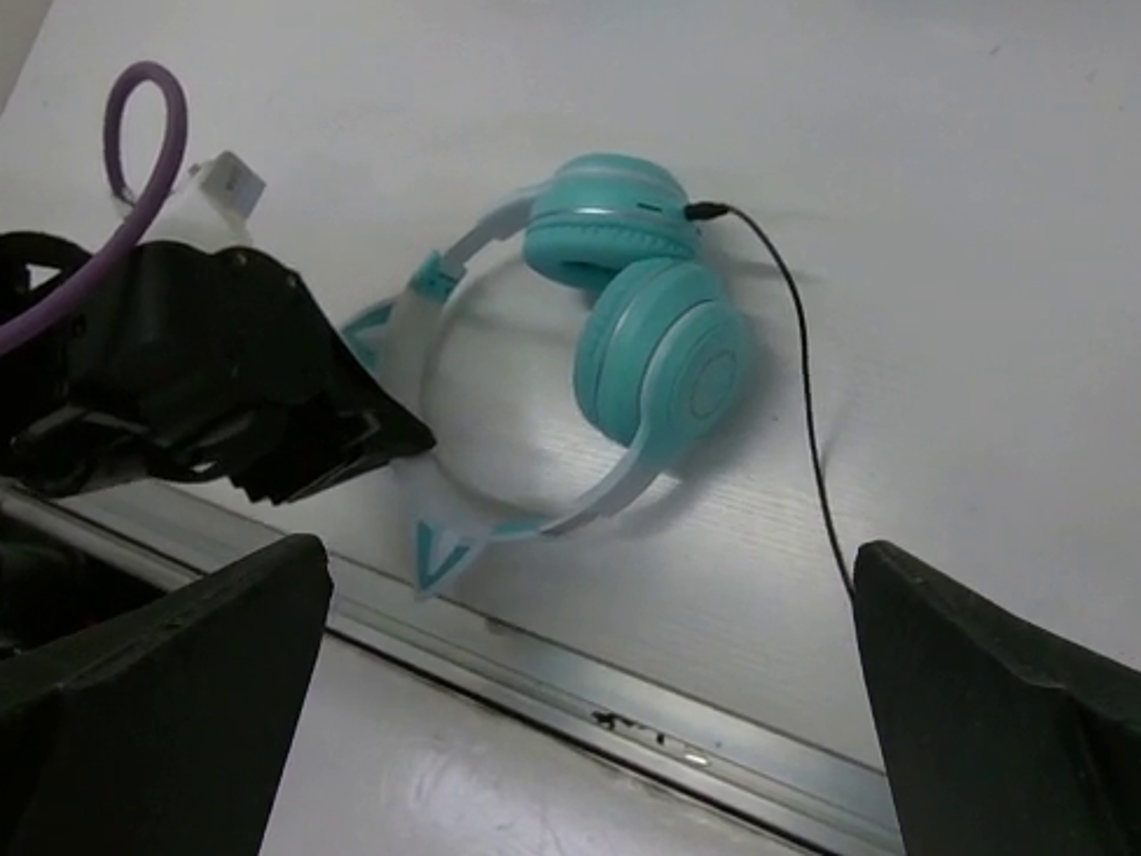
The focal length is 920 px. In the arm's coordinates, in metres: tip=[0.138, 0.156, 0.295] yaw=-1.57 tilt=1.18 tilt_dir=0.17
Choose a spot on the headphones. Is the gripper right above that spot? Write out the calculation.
Headphones: pixel (639, 333)
Spot straight below the gripper: (865, 647)
Error right in the picture: about -0.074 m
Error up in the picture: about 0.129 m
Picture right, in the arm's axes = (cos(yaw), sin(yaw)) = (cos(-1.57), sin(-1.57)) = (0.001, -1.000)
Picture up, in the arm's axes = (-sin(yaw), cos(yaw)) = (1.000, 0.001)
Move = error right * picture right + error up * picture up = -0.074 * (0.001, -1.000) + 0.129 * (1.000, 0.001) = (0.129, 0.074) m
Goal = tip + move = (0.138, 0.156) + (0.129, 0.074) = (0.267, 0.230) m
Distance to move = sqrt(0.129^2 + 0.074^2) = 0.149 m
Lined up (within 0.02 m)? 0.149 >= 0.02, so no
